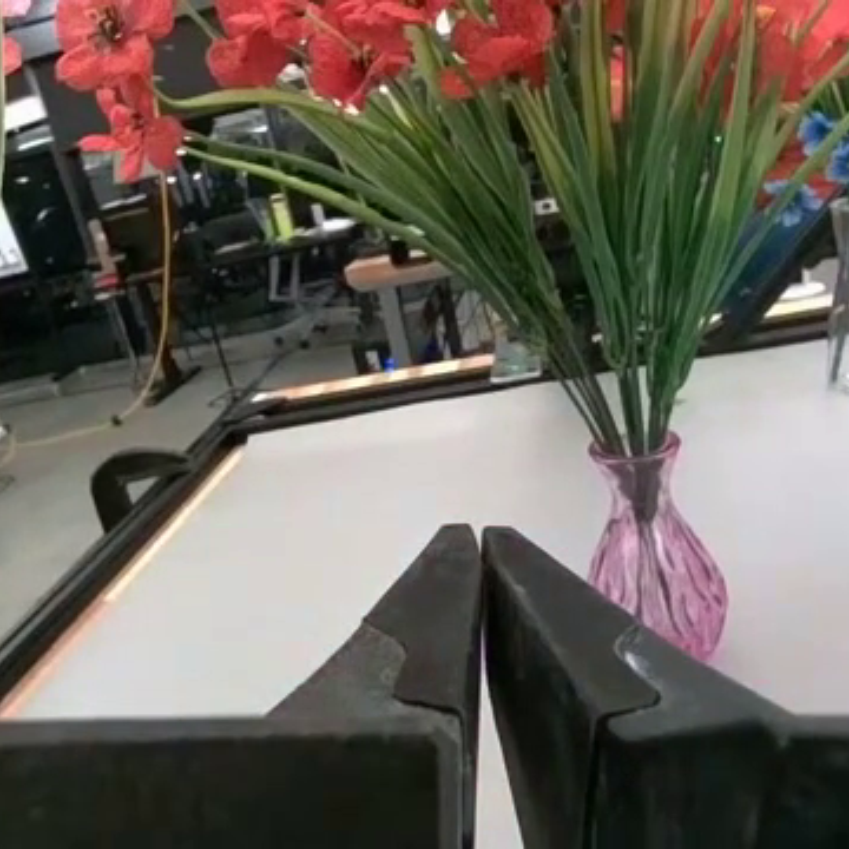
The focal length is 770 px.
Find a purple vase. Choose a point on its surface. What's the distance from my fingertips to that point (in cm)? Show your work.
Where the fingertips would meet: at (477, 565), depth ≈ 11.0 cm
Purple vase: at (659, 576), depth ≈ 32.7 cm
Ahead = object depth − fingertip depth = 32.7 − 11.0 = 21.7 cm
Right of the fingertips ≈ 9.8 cm
Down from the fingertips ≈ 4.3 cm
Distance = √(ahead² + right² + down²) = √(21.7² + 9.8² + 4.3²) = 24.2 cm
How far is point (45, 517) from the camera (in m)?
3.159
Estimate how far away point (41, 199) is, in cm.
502.0
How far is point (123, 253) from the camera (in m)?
4.461
